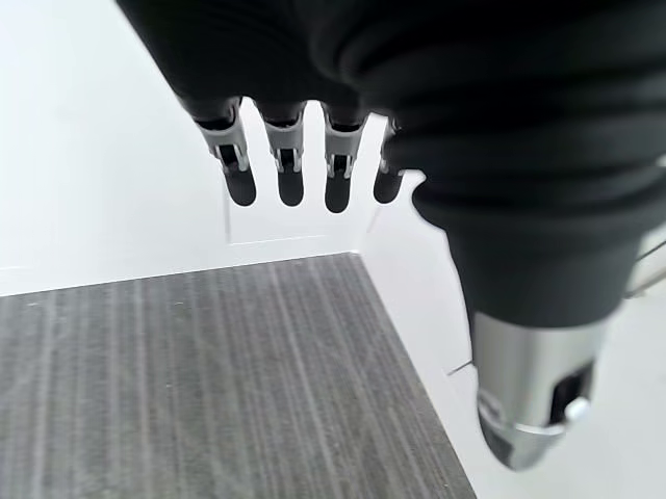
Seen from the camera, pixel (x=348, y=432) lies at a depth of 674 millimeters.
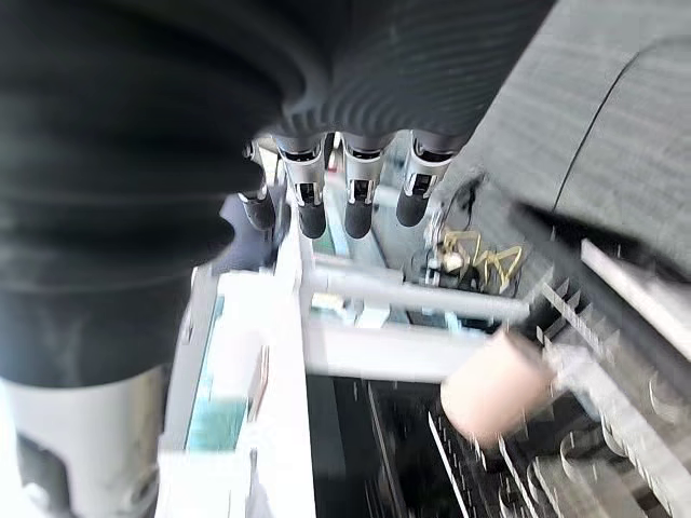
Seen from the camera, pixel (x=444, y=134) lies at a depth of 88 millimeters.
